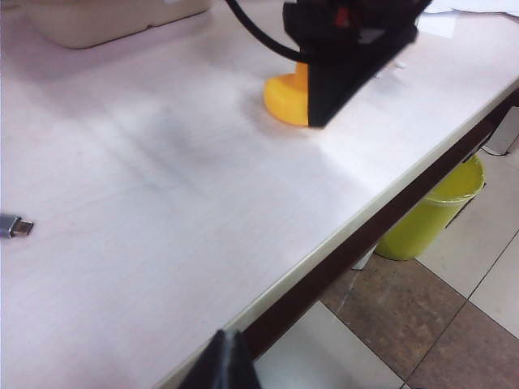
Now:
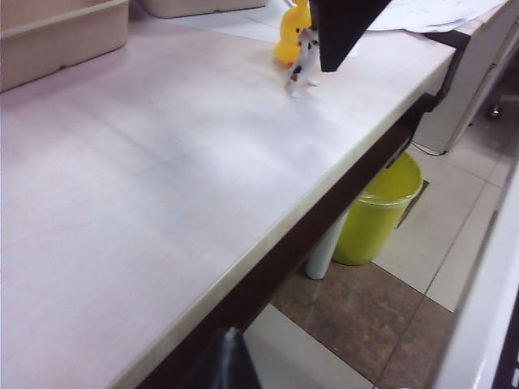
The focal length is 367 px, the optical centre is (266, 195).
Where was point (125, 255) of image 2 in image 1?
[210, 223]
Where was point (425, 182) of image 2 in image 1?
[484, 183]
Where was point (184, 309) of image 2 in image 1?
[268, 285]
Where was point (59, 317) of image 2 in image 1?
[147, 276]
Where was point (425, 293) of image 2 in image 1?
[468, 298]
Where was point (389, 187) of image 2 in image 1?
[445, 184]
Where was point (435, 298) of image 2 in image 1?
[478, 304]
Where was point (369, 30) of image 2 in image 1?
[465, 11]
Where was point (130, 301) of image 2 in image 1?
[215, 270]
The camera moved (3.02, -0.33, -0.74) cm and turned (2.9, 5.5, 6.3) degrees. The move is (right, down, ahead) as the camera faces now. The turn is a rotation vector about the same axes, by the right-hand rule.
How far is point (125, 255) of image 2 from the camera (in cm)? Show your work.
Match in image 1: (210, 223)
Lens distortion: small
Without the rotation = (210, 223) rotated by (-2.9, -5.5, -6.3) degrees = (178, 251)
Parallax in x = 178 - 125 = 53 px
Pixels from centre = 178 - 266 = -88 px
Depth = (focal length · move right - pixels from centre · move ahead) / parallax = (367 · 3.02 - (-88) · (-0.74)) / 53 = (1108.34 - 65.12) / 53 = 1043.22 / 53 = 19.7 cm
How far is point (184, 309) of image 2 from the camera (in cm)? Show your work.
Match in image 1: (268, 285)
Lens distortion: small
Without the rotation = (268, 285) rotated by (-2.9, -5.5, -6.3) degrees = (244, 306)
Parallax in x = 244 - 184 = 60 px
Pixels from centre = 244 - 266 = -22 px
Depth = (focal length · move right - pixels from centre · move ahead) / parallax = (367 · 3.02 - (-22) · (-0.74)) / 60 = (1108.34 - 16.28) / 60 = 1092.06 / 60 = 18.2 cm
